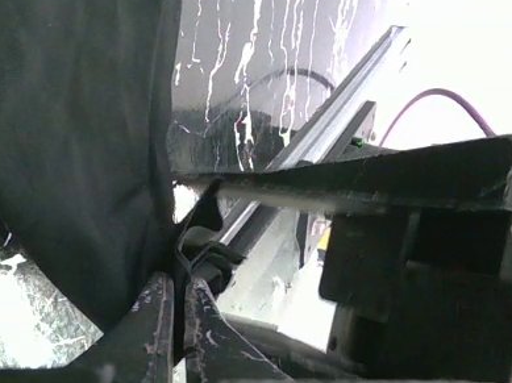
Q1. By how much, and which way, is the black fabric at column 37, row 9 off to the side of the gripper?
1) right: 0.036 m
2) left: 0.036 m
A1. 2

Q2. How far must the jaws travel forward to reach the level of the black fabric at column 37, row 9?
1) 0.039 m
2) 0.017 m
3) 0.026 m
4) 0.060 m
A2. 1

